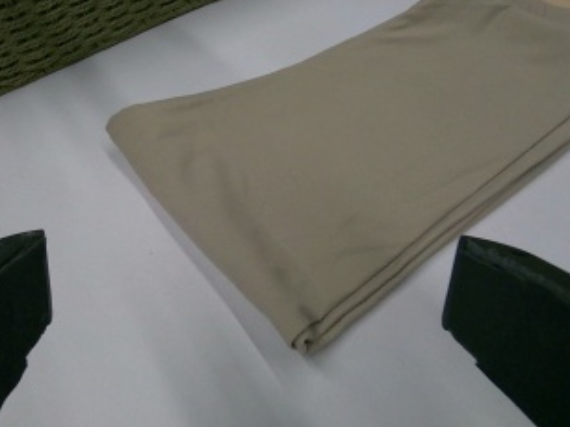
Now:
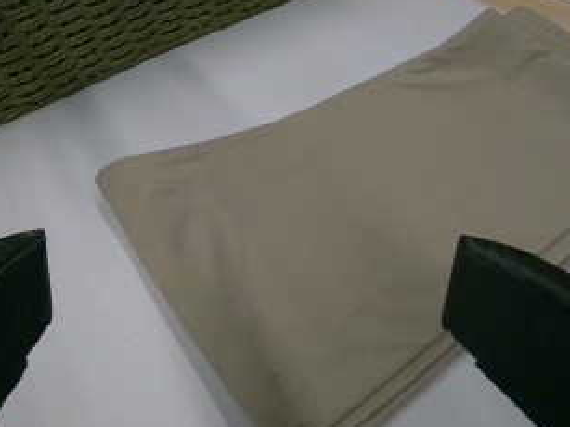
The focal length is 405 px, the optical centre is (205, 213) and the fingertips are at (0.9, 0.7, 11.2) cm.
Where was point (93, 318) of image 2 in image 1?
[111, 244]
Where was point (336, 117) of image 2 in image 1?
[324, 69]
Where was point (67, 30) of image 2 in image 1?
out of view
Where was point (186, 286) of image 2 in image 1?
[195, 207]
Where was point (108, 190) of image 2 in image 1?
[118, 133]
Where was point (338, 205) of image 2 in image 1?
[328, 139]
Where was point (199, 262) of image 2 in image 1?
[205, 187]
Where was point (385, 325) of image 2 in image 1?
[372, 231]
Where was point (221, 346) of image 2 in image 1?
[229, 254]
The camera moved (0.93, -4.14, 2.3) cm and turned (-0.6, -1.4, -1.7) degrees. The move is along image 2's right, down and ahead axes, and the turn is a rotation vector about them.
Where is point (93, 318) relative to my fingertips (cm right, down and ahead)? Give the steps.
Same point in image 1: (111, 244)
Lens distortion: small
With the camera's turn undone = (111, 244) rotated by (0.6, 1.4, 1.7) degrees = (121, 237)
Disparity in y = 237 − 318 = -81 px
Pixels from centre = 237 − 213 = 24 px
Depth = (focal length × move down − pixels from centre × move ahead) / disparity = (405 × (-4.14) − 24 × 2.3) / (-81) = (-1676.7 − 55.2) / (-81) = -1731.9 / (-81) = 21.4 cm
Right of the camera = (x − centre x) × depth / focal length = (93 − 205) × 21.4 / 405 = -5.9 cm
Down from the camera = (y − centre y) × depth / focal length = (318 − 213) × 21.4 / 405 = 5.5 cm
From the fingertips = (right, down, depth) − fingertips = (-5.9, 5.5, 21.4) − (0.9, 0.7, 11.2) = (-6.8, 4.8, 10.2) cm
Would the fingertips close on that exact spot? no
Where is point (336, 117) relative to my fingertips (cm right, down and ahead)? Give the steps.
Same point in image 1: (324, 69)
Lens distortion: small
With the camera's turn undone = (324, 69) rotated by (0.6, 1.4, 1.7) degrees = (340, 67)
Disparity in y = 67 − 117 = -50 px
Pixels from centre = 67 − 213 = -146 px
Depth = (focal length × move down − pixels from centre × move ahead) / disparity = (405 × (-4.14) − (-146) × 2.3) / (-50) = (-1676.7 − (-335.8)) / (-50) = -1340.9 / (-50) = 26.8 cm
Right of the camera = (x − centre x) × depth / focal length = (336 − 205) × 26.8 / 405 = 8.7 cm
Down from the camera = (y − centre y) × depth / focal length = (117 − 213) × 26.8 / 405 = -6.4 cm
From the fingertips = (right, down, depth) − fingertips = (8.7, -6.4, 26.8) − (0.9, 0.7, 11.2) = (7.8, -7.1, 15.6) cm
Would the fingertips close on that exact spot? no
